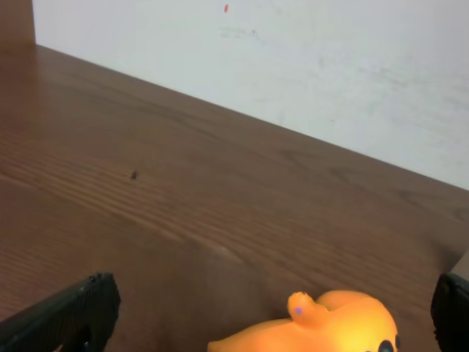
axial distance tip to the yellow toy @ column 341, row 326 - 7.7 centimetres.
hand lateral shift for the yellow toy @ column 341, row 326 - Right by 4.7 centimetres.
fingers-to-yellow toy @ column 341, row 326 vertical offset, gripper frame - Down by 11.0 centimetres.
